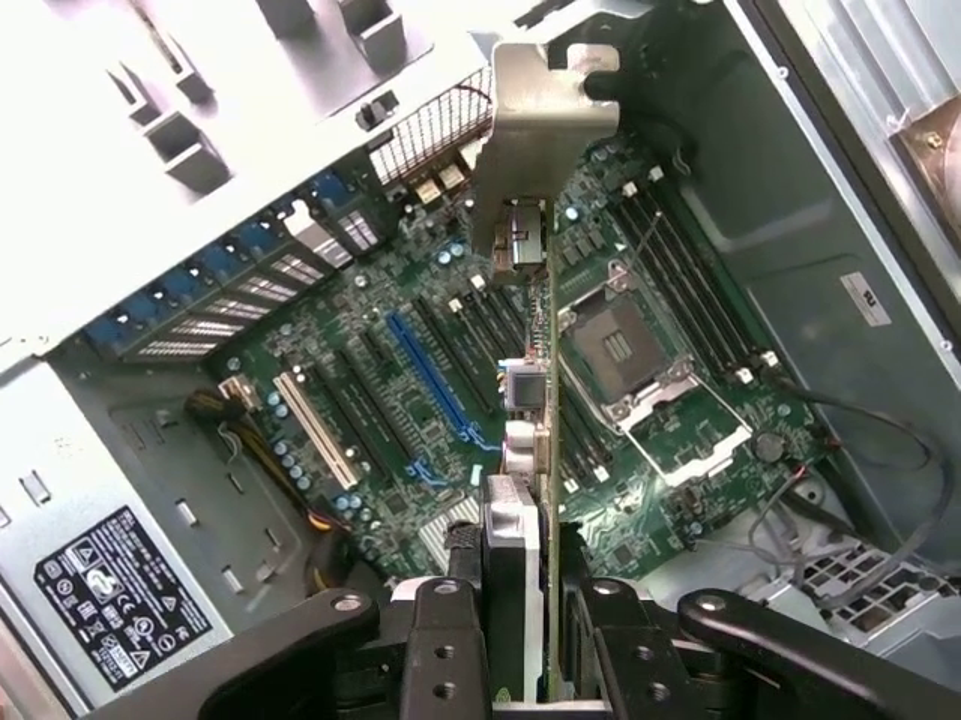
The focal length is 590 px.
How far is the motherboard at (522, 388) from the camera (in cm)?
39.7
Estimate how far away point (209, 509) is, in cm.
29.5
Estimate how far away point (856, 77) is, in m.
0.424
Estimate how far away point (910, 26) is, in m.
0.422
